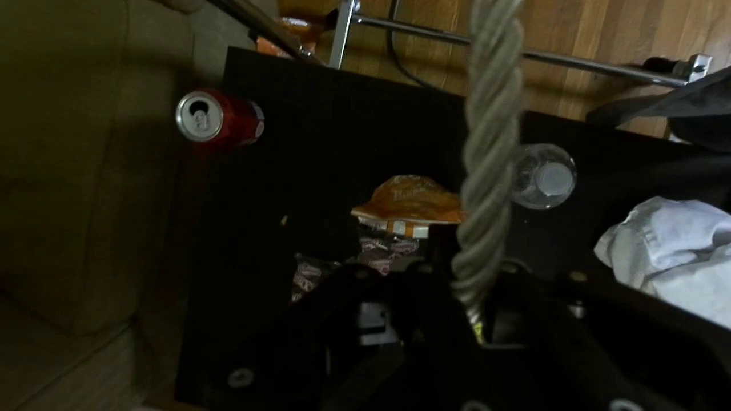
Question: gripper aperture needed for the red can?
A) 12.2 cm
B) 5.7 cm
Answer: B

